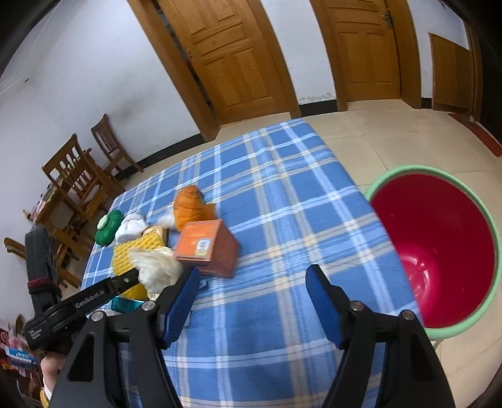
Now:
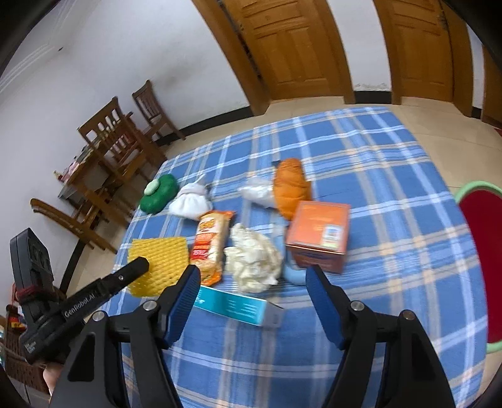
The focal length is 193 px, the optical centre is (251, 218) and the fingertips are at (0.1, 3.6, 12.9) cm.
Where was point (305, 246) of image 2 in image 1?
[185, 257]
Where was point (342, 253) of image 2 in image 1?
[209, 259]
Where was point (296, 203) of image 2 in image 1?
[184, 224]
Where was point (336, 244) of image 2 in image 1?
[205, 253]
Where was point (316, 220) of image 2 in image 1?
[193, 236]
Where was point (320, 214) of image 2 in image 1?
[197, 231]
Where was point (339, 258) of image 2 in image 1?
[221, 265]
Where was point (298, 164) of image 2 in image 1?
[194, 190]
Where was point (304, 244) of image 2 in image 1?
[184, 256]
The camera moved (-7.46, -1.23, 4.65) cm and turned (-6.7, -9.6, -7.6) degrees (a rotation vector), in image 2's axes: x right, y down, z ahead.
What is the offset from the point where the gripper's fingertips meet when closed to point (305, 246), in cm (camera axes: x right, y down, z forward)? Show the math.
Same point in image 1: (185, 257)
Lens distortion: small
With the camera's turn undone = (185, 257) rotated by (6.7, 9.6, 7.6) degrees = (217, 226)
Shift in x = 217 - 305 = -88 px
Pixels from centre = 217 - 251 = -34 px
Depth = (focal length * move right - pixels from centre * move ahead) / shift = (193 * (-7.46) - (-34) * 4.65) / (-88) = (-1439.78 - (-158.1)) / (-88) = -1281.68 / (-88) = 14.6 cm
Right of the camera = (x - centre x) * depth / focal length = (305 - 251) * 14.6 / 193 = 4.1 cm
Down from the camera = (y - centre y) * depth / focal length = (246 - 218) * 14.6 / 193 = 2.1 cm
From the fingertips = (right, down, depth) - fingertips = (4.1, 2.1, 14.6) - (0.1, 3.6, 12.9) = (4.0, -1.5, 1.7) cm
If I closed now, would that point be between the fingertips? no
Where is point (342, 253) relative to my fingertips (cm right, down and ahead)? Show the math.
Same point in image 1: (209, 259)
Lens distortion: too large to triangulate
Depth by eye ≈ 12.1 cm
Right of the camera ≈ 6.3 cm
Down from the camera ≈ 2.4 cm
From the fingertips = (right, down, depth) - fingertips = (6.3, 2.4, 12.1) - (0.1, 3.6, 12.9) = (6.2, -1.2, -0.8) cm
If I closed now, would that point be between the fingertips? no
